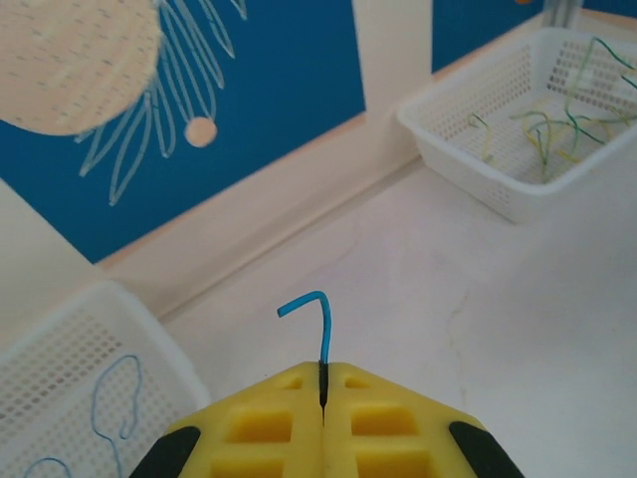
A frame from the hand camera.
(1) camera to the surface at <457, 42> distance pls
Report lengths in centimetres.
Solution: The surface at <457, 42> sits about 58.4 cm away.
(2) What distance is the surface at <570, 208> from the camera at? Report lengths in centimetres.
Solution: I'd say 53.5 cm.
(3) Please verify whether the lens is less than 66 cm from the surface at <374, 59>. True or false?
Solution: True
(4) please estimate depth for the surface at <495, 270>
Report lengths in centimetres.
Solution: 49.8 cm, roughly.
